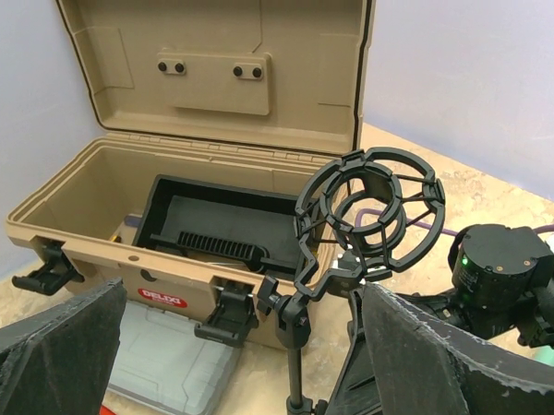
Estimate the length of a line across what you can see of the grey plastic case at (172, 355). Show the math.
True size ≈ 11.9 cm
Edge pixels: (151, 408), (187, 319)
Apparent size = √((187 - 151)² + (408 - 319)²) = 96 px
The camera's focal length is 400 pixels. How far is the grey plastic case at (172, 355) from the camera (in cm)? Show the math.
Depth = focal length · true size / apparent size = 400 · 11.9 / 96 = 49.6 cm
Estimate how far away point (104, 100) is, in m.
0.666
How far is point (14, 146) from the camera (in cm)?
62.9
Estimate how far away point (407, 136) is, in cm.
94.2
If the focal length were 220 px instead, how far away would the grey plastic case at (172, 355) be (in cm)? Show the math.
Depth = focal length · true size / apparent size = 220 · 11.9 / 96 = 27.3 cm
